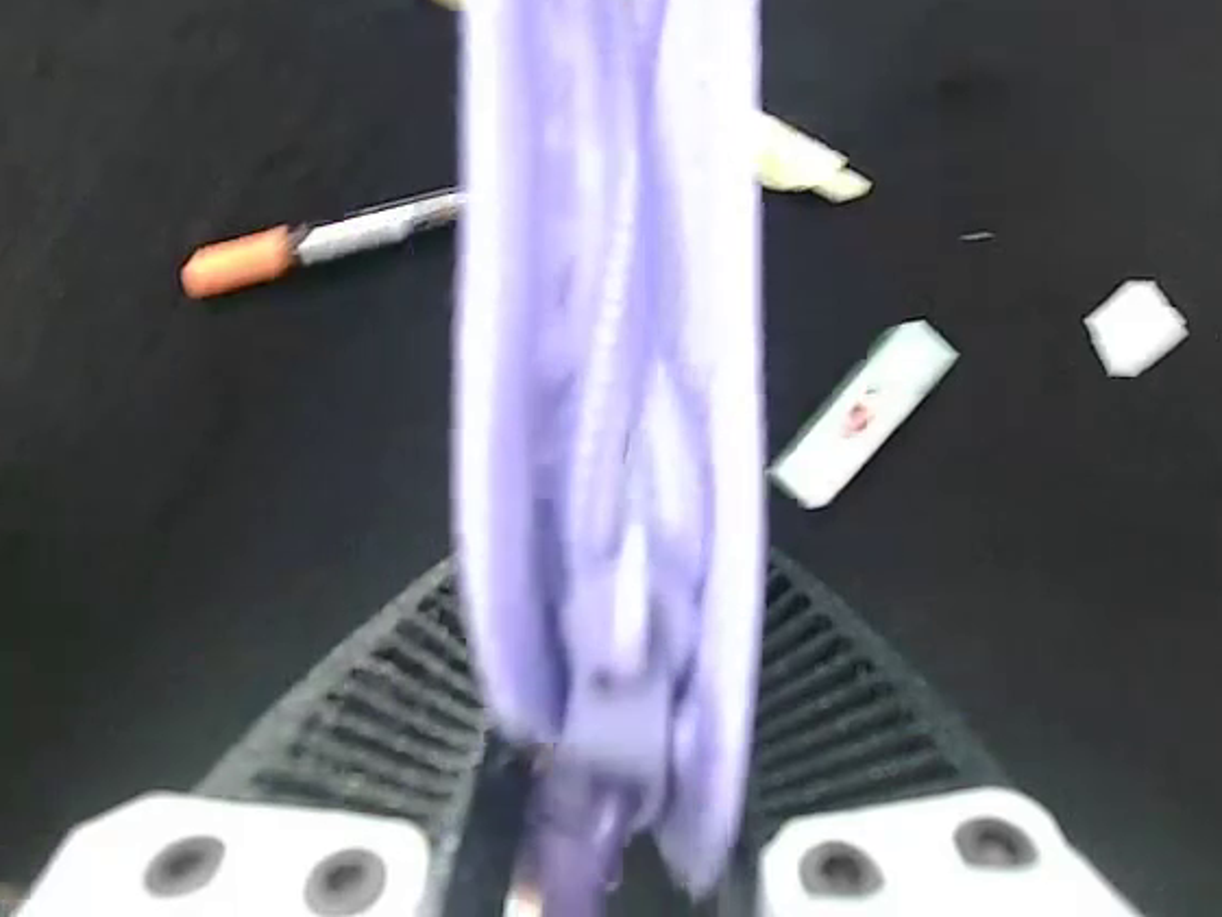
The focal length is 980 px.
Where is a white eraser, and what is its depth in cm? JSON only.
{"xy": [865, 410], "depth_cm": 29.2}
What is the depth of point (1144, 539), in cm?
31.2
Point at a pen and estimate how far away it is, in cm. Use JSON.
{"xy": [323, 247], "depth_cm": 28.5}
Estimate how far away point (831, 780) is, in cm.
8.7
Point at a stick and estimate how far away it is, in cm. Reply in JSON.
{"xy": [809, 153], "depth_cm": 29.9}
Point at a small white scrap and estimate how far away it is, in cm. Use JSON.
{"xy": [1135, 332], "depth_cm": 31.5}
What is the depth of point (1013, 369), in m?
0.309
